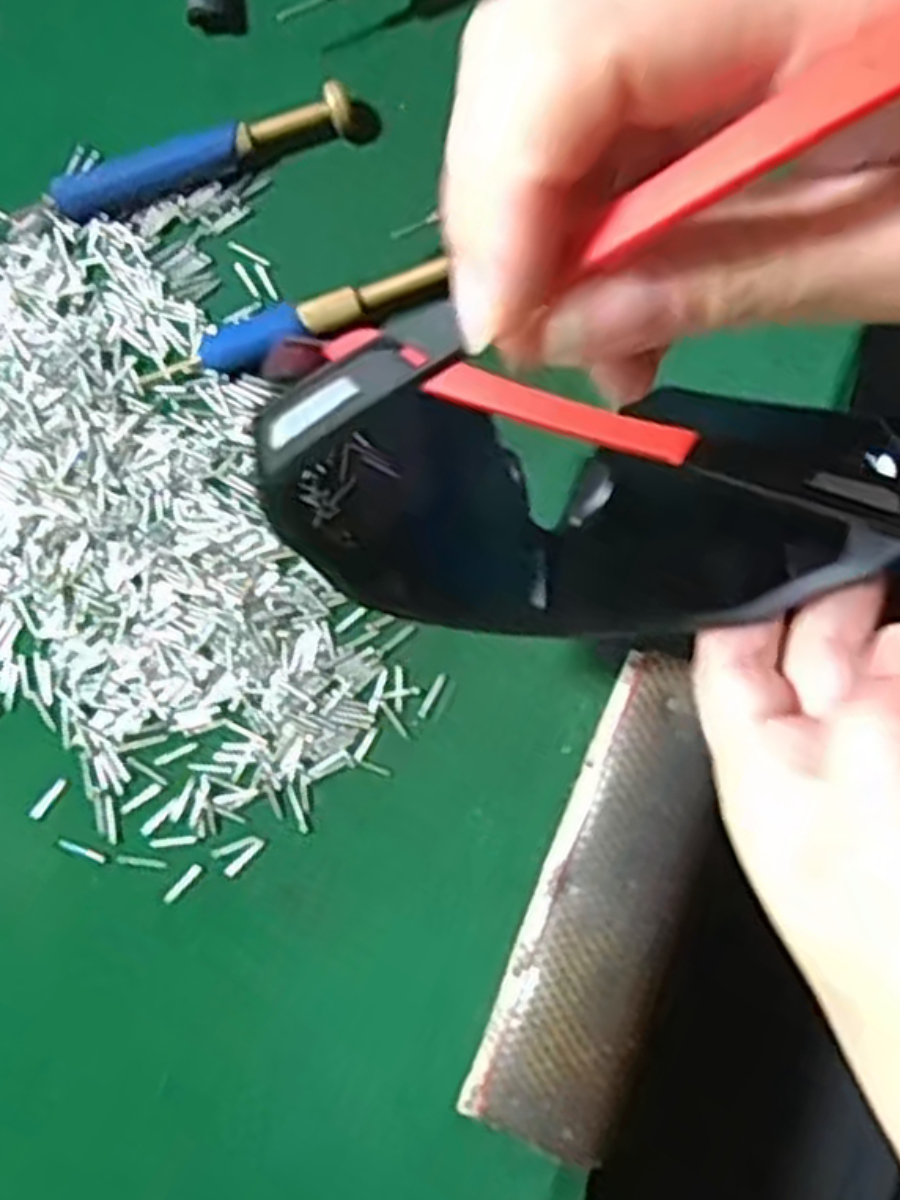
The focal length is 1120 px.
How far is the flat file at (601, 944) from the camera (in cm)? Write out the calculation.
Edges: (686, 660), (516, 1140)
Real span ≈ 12.6 cm
Span in pixels = √((686 − 516)² + (1140 − 660)²) = 509 px
Distance = focal length × real span ÷ span in pixels = 1120 × 12.6 ÷ 509 = 27.7 cm
